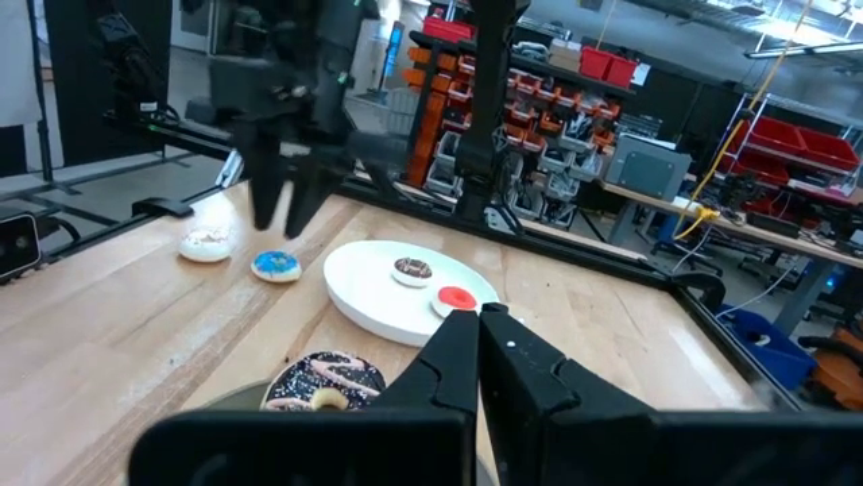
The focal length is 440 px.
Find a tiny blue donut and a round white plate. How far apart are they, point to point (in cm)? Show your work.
Tiny blue donut: pixel (277, 269), depth ≈ 43.9 cm
Round white plate: pixel (387, 305), depth ≈ 43.6 cm
Gap in the image plane ≈ 11.8 cm
Depth gap = 43.9 - 43.6 = 0.3 cm
Total distance = √(gap in the image plane² + depth gap²) = √(11.8² + 0.3²) = 11.8 cm
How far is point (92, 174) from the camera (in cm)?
237.3
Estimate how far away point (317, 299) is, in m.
0.427
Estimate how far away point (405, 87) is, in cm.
242.3
